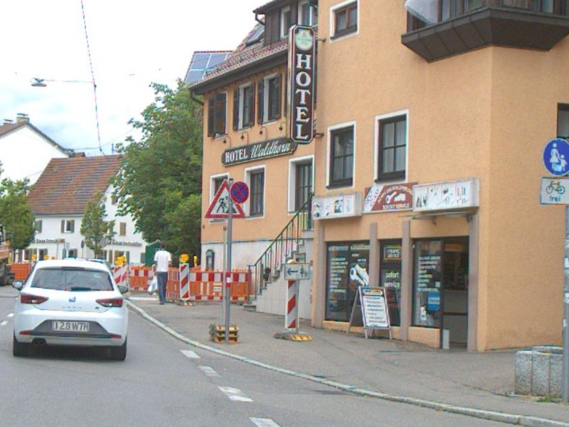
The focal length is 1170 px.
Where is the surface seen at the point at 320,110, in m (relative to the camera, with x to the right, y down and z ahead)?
(0.85, -2.33, 28.20)

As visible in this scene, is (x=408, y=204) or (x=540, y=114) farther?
(x=408, y=204)

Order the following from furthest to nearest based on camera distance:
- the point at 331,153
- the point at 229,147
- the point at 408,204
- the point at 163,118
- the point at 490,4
the point at 163,118
the point at 229,147
the point at 331,153
the point at 408,204
the point at 490,4

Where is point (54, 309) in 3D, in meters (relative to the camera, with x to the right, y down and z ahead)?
(-3.28, 1.31, 16.52)

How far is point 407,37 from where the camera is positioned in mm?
24507

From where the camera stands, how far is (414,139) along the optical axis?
24762 millimetres

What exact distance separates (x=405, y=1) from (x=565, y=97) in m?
4.04

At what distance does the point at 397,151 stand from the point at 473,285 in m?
4.06

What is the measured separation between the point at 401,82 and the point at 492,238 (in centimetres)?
440

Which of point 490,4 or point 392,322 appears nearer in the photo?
point 490,4

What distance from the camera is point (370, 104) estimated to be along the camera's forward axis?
86.4 ft

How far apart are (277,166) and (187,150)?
18.4m

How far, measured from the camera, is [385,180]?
25.6 metres

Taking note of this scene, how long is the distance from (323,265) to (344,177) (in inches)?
79.7

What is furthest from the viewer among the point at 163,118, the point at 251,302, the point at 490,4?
the point at 163,118

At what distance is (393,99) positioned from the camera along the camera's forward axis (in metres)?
25.5

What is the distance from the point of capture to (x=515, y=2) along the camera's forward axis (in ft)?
74.5

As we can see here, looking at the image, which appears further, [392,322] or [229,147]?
[229,147]

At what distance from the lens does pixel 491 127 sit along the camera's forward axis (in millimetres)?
22640

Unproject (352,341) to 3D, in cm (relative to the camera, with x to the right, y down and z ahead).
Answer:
(137, 247, 2403)

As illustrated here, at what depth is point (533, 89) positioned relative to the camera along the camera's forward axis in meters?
23.0

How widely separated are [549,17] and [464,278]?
6551 mm

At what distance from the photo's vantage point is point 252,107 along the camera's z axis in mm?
38457
